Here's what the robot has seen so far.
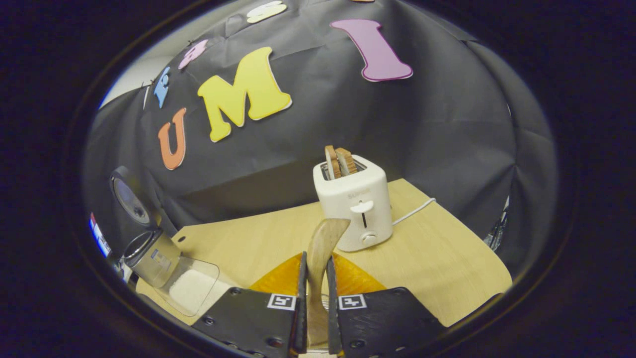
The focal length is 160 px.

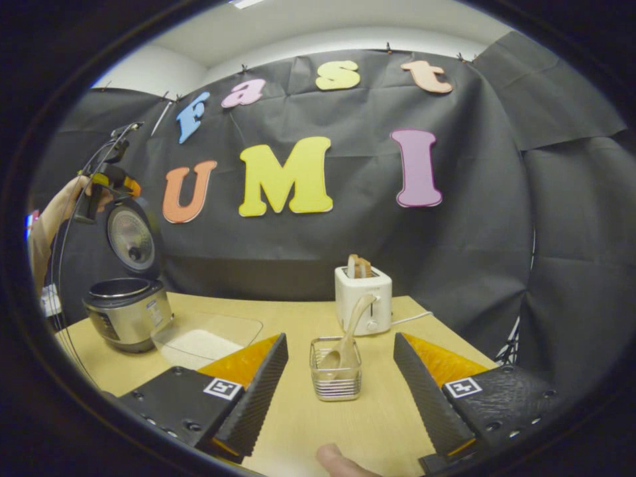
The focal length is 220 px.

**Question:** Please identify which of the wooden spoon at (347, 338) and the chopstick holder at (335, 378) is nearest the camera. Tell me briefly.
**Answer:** Closer: the chopstick holder

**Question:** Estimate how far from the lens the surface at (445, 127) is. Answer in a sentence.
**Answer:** The surface at (445, 127) sits about 59.2 cm away.

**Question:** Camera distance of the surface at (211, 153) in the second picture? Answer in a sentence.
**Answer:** The camera is 85.9 cm from the surface at (211, 153) in the second picture.

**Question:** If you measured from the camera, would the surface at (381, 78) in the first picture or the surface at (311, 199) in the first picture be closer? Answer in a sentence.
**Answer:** The surface at (381, 78) in the first picture is in front.

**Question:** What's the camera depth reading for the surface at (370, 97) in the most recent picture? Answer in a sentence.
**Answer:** It's about 68.9 cm away.

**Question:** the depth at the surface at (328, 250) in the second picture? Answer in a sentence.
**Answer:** That's 71.6 cm.

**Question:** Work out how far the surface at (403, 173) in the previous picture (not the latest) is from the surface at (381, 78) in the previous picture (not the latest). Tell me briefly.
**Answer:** Just about 33.8 cm.

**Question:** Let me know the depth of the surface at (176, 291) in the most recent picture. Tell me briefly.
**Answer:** 86.4 cm, roughly.

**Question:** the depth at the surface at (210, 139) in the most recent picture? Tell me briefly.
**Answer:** Looks like 86.9 cm.

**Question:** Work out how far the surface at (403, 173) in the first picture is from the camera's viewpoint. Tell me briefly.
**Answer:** Looks like 47.5 cm.

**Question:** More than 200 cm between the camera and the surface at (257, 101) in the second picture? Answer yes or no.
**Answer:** No

